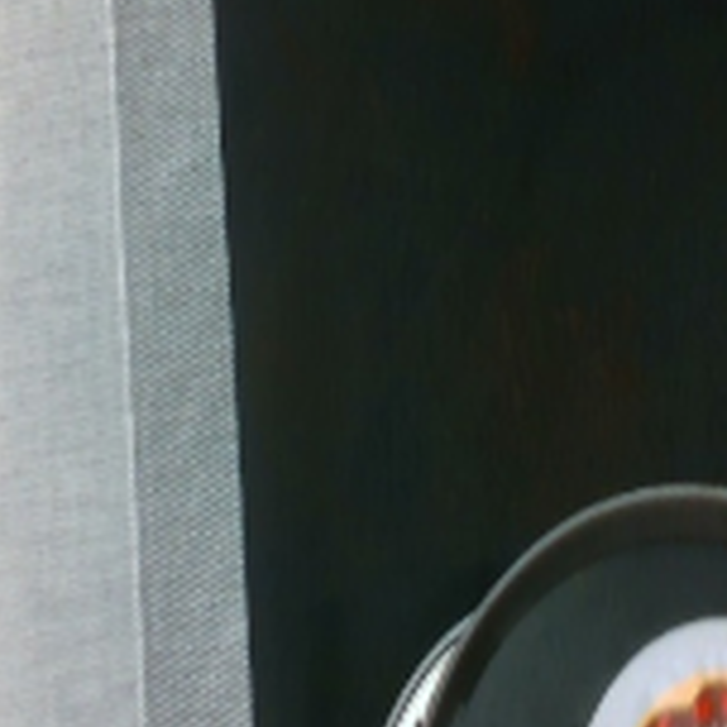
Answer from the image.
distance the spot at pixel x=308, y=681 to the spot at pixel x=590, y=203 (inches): 7
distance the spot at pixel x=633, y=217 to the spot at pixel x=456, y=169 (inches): 3
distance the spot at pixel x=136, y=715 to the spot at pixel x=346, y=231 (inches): 6
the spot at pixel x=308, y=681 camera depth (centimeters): 46
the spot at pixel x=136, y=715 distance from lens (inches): 18
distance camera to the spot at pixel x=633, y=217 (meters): 0.47
